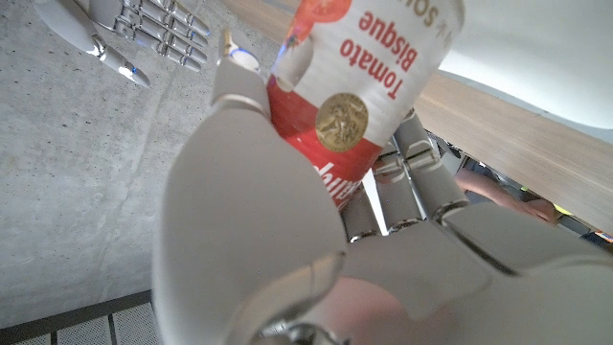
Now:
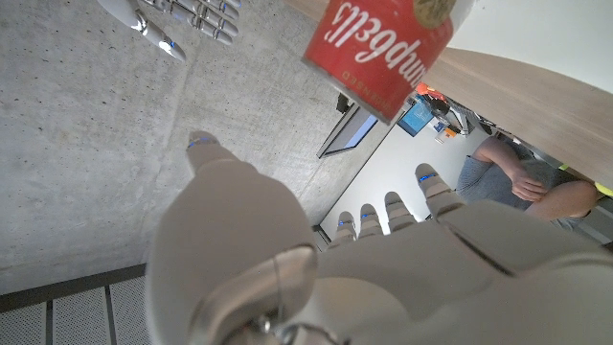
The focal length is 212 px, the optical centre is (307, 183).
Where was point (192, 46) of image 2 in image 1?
[167, 71]
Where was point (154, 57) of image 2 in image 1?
[125, 81]
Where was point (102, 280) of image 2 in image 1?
[46, 326]
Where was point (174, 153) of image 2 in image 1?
[144, 179]
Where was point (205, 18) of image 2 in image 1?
[171, 45]
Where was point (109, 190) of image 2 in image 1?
[65, 219]
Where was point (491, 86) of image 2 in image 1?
[451, 113]
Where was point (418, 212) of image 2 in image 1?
hidden
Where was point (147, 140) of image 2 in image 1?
[113, 165]
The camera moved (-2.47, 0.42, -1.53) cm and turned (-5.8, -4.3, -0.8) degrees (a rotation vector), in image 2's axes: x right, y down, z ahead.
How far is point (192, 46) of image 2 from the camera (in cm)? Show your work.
In image 1: (167, 71)
Lens distortion: small, but non-square pixels can throw off triangulation
Depth by eye: about 80.4 cm
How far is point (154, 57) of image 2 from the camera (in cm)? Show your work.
In image 1: (125, 81)
Lens distortion: small, but non-square pixels can throw off triangulation
Depth by eye: about 75.8 cm
